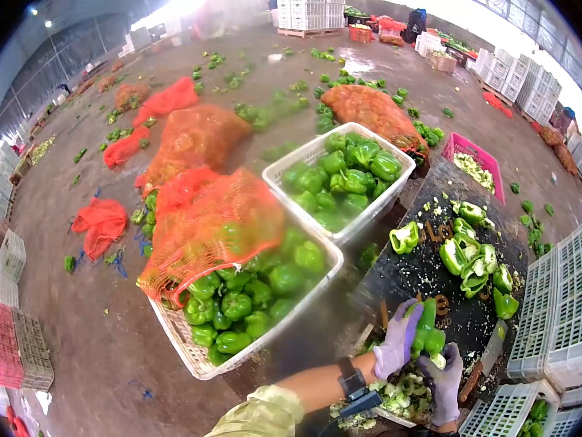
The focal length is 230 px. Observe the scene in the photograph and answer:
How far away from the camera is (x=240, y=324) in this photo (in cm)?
63.8

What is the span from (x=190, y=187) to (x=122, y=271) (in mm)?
568

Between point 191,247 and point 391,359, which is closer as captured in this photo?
point 391,359

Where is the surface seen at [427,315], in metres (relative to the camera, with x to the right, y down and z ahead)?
(0.242, 0.166, 0.313)

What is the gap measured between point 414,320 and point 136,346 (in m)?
1.030

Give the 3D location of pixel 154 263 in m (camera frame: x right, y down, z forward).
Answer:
(-0.383, 0.120, 0.533)

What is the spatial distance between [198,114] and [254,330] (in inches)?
41.42

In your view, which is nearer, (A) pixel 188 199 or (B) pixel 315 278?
(B) pixel 315 278

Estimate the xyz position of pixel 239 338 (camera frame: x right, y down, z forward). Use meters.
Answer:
(-0.142, 0.326, 0.539)

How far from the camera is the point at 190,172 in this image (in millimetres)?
780

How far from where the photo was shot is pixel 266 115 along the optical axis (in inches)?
53.84

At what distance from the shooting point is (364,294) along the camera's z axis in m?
0.505

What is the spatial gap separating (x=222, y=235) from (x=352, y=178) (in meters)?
0.455

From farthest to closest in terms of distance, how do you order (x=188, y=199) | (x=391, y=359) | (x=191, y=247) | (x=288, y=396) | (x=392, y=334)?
1. (x=188, y=199)
2. (x=191, y=247)
3. (x=392, y=334)
4. (x=391, y=359)
5. (x=288, y=396)

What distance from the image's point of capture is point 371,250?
0.811 meters

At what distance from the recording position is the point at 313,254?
2.001 ft

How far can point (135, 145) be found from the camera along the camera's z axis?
1.261 metres

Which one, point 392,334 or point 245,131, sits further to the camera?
point 245,131

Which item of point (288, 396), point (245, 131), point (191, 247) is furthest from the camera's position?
point (245, 131)

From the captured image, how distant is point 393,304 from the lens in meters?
0.478

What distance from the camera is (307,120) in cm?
143.5

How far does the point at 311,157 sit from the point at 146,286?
74.5cm

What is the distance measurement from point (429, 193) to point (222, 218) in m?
0.688
